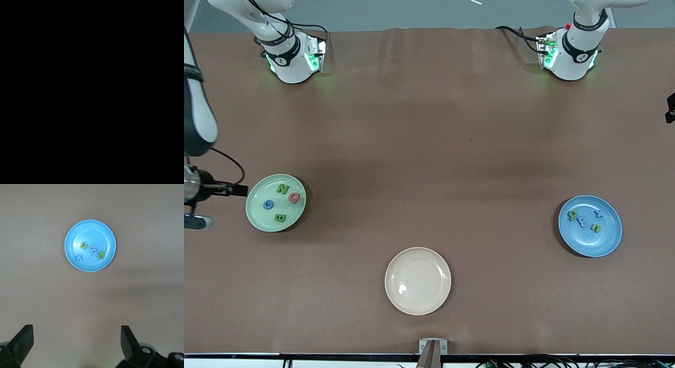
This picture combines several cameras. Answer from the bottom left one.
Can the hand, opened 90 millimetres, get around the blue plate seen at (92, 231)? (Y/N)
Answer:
N.
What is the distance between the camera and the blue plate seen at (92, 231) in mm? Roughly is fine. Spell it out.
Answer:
Five hundred eighty-six millimetres.
